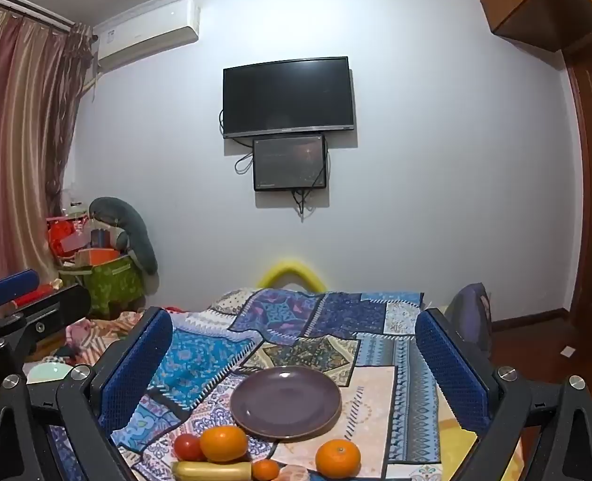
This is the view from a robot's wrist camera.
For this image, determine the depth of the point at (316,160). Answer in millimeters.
1465 mm
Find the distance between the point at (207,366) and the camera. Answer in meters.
0.570 m
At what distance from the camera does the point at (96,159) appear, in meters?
1.703 m
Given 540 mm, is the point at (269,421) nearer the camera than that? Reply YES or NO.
YES
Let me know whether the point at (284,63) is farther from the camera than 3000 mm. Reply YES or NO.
NO
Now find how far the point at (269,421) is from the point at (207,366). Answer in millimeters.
213 mm
